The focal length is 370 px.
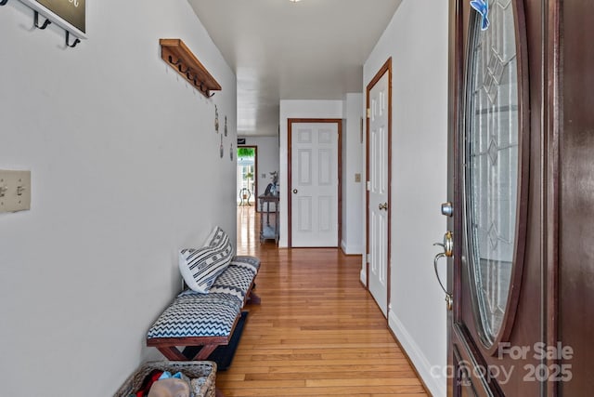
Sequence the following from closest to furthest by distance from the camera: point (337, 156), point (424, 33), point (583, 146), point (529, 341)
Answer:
point (583, 146)
point (529, 341)
point (424, 33)
point (337, 156)

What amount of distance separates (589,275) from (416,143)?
76.8 inches

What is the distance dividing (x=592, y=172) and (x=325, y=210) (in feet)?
18.6

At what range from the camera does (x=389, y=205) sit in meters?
2.95

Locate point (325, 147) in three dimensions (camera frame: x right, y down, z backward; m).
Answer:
(0.46, -0.83, -6.06)

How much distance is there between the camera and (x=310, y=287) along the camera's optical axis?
155 inches

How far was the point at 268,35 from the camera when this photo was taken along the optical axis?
10.5 feet

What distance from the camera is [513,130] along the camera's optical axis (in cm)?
66

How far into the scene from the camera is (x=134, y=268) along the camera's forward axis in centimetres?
169

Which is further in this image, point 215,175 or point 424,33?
point 215,175

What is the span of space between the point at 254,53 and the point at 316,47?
24.6 inches

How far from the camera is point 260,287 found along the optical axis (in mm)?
3947

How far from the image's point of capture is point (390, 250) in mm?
2930

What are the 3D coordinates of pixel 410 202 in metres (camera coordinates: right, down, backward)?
(0.73, 0.02, -2.39)

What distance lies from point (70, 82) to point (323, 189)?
5.02 metres

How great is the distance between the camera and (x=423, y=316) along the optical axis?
2117 millimetres

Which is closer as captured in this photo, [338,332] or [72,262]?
[72,262]

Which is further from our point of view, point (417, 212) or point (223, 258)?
point (223, 258)

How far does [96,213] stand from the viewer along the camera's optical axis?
1.36 metres

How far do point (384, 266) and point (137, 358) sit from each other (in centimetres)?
207

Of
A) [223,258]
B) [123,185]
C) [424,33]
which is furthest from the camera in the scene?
[223,258]

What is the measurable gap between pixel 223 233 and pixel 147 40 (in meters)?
1.68

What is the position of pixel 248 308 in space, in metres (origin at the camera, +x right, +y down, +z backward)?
(-0.43, 0.98, -3.32)
